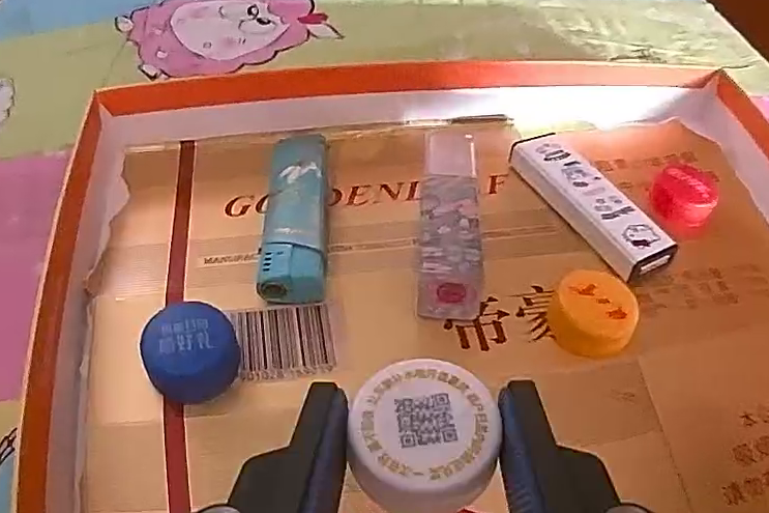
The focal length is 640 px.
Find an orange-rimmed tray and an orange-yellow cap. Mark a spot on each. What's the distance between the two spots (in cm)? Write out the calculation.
Orange-rimmed tray: at (721, 421), depth ~ 19.2 cm
Orange-yellow cap: at (595, 309), depth ~ 20.2 cm
Difference across the image ~ 5.9 cm
Depth difference = 20.2 - 19.2 = 1.0 cm
Straight-line distance = sqrt(difference across the image**2 + depth difference**2) = sqrt(5.9**2 + 1.0**2) = 6.0 cm
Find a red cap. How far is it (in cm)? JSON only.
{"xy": [687, 192], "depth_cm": 25.3}
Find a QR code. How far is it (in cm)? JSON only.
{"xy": [422, 417], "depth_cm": 11.6}
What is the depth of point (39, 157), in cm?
25.1
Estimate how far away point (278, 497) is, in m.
0.081
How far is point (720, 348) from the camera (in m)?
0.212
